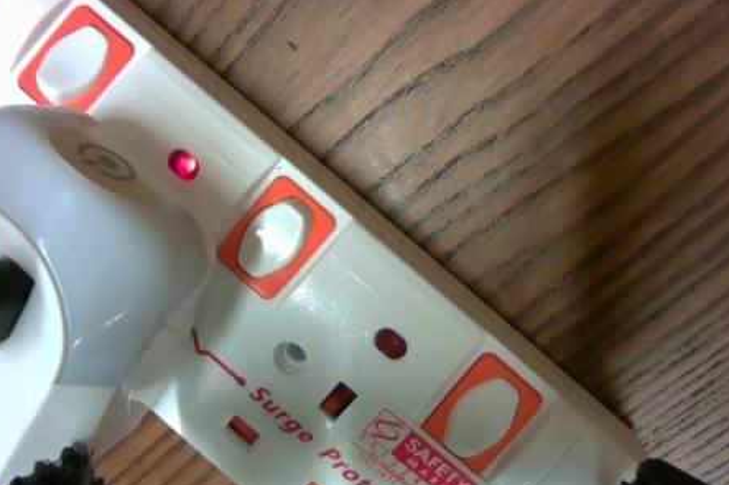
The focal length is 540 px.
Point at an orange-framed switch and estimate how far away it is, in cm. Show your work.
Location: (285, 226)
Endpoints: (240, 278), (310, 198)
Span in pixels = sqrt((310 - 240)^2 + (278 - 198)^2) = 106 px
Actual span ≈ 2.2 cm
Distance = focal length * actual span / span in pixels = 540 * 2.2 / 106 = 11.2 cm
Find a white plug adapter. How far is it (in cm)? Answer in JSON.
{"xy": [33, 198], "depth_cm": 7.8}
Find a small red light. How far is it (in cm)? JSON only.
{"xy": [183, 161], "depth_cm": 10.7}
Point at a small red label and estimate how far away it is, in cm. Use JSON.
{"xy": [420, 456], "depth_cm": 10.8}
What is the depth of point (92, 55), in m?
0.11
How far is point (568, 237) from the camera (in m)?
0.12
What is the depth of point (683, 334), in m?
0.12
